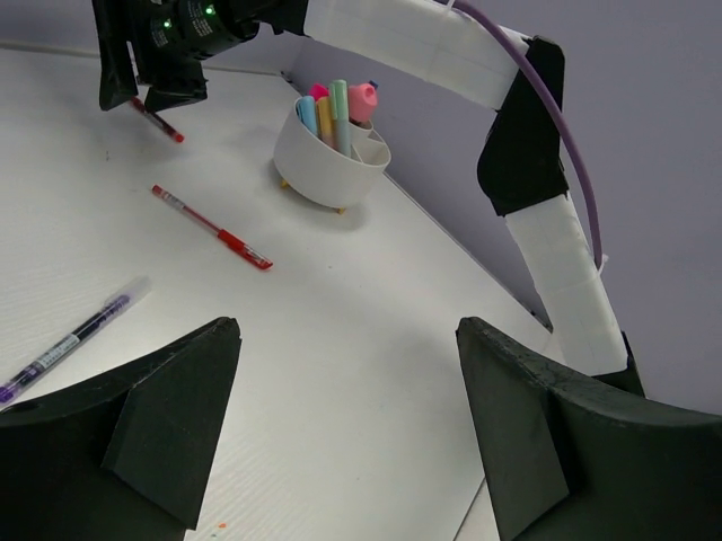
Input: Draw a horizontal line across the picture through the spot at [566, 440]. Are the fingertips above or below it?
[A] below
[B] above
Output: [B]
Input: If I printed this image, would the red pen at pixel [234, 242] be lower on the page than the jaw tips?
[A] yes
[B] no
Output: [B]
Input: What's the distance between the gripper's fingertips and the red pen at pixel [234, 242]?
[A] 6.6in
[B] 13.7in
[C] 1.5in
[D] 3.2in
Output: [B]
